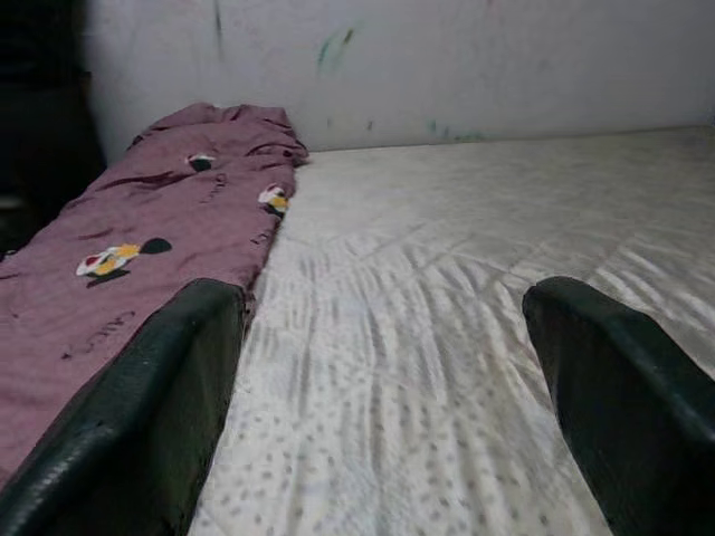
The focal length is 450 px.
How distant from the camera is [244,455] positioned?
1.276ft

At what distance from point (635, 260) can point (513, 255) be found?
6.58 inches

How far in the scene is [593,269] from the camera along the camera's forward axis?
24.93 inches

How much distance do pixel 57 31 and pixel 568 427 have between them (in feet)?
4.220

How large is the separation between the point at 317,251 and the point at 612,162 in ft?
2.603

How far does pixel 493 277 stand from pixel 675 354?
1.904 ft

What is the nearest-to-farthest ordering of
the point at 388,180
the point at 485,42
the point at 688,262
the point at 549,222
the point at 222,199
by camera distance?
the point at 688,262, the point at 549,222, the point at 222,199, the point at 388,180, the point at 485,42

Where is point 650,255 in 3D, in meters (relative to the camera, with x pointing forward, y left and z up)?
(0.661, -0.426, 0.013)

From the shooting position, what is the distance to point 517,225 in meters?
0.783

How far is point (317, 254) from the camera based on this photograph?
28.65 inches

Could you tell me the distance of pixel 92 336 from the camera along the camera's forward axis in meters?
0.528

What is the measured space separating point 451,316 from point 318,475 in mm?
258

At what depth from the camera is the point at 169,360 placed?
65mm

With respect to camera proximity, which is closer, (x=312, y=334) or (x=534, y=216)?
(x=312, y=334)

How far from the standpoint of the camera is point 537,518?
0.324m

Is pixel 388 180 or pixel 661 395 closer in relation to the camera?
pixel 661 395

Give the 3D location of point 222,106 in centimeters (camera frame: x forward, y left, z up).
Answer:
(128.2, 38.3, 44.5)

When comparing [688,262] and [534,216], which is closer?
[688,262]

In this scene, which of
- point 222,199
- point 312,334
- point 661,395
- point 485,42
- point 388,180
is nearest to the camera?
point 661,395

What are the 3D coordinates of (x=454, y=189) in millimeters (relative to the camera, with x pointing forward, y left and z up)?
(967, -204, 159)

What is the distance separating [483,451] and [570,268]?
35.9cm

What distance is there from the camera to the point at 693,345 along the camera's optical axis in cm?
47.8

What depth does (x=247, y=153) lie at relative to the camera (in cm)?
110.9
